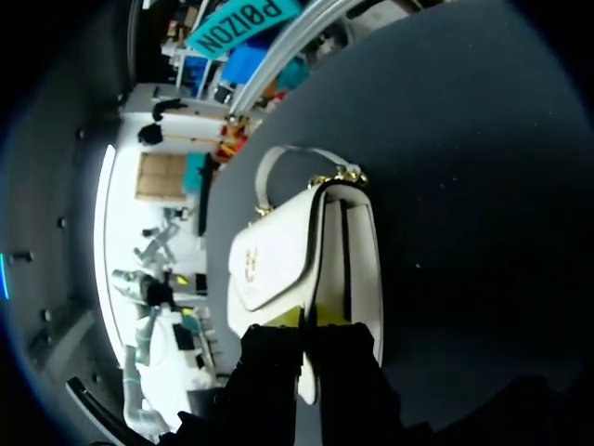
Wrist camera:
Input: Please compare point [225, 168] and point [169, 155] and say which is nearer to the camera. Tell me briefly.
Output: Point [225, 168] is closer.
Input: Assess if point [161, 146] is at a larger distance from the camera than point [417, 167]. Reply YES or NO.
Output: YES
Input: I need to know if point [215, 298] is closer than 1 m to the camera. Reply YES or NO.
Output: YES
Input: What's the distance to the point near [264, 173] from the camera position? Answer in meters. Tell me briefly.
Output: The depth is 0.298 m.
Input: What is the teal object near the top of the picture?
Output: It is a teal sign or label with the word POIZON on it.
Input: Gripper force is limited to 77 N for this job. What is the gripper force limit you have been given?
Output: 77 N
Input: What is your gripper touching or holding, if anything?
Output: My gripper appears to be gripping the edge of a white handbag.
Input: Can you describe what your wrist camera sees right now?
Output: A white handbag with gold-coloured hardware sits on a dark surface, with my gripper at its lower edge. In the background on the left there is a brightly lit room with robot arms and assorted clutter, and a teal sign is visible near the top.
